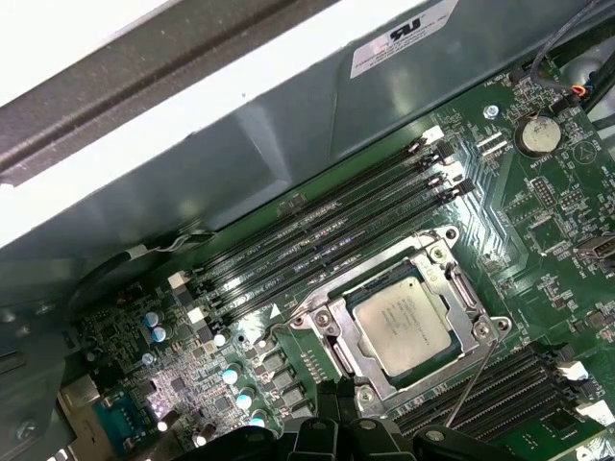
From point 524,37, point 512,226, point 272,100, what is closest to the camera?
point 272,100

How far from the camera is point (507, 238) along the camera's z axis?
20.3 cm

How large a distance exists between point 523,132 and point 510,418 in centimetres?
14.9

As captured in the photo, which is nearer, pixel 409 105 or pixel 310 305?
pixel 409 105

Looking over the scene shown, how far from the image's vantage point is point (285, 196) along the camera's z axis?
0.679 ft

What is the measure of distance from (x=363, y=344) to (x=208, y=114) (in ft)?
0.539

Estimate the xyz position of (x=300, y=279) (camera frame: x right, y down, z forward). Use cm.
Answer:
(-0.3, 2.3, 20.4)

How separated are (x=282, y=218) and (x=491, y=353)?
0.433ft

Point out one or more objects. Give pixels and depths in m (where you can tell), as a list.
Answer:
- cpu cover (335, 326): 0.200 m
- thin wire locking lever (471, 385)

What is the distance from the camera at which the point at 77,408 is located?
0.186 meters

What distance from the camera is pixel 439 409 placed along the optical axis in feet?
0.653

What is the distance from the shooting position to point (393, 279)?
0.656 feet

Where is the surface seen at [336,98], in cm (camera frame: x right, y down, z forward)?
(0.9, -4.2, 11.5)

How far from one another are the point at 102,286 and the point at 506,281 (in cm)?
20.7

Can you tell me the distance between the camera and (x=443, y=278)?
0.645 feet

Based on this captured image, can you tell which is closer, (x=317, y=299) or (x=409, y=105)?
(x=409, y=105)

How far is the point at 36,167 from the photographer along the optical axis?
0.194 feet

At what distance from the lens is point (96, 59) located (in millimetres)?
58
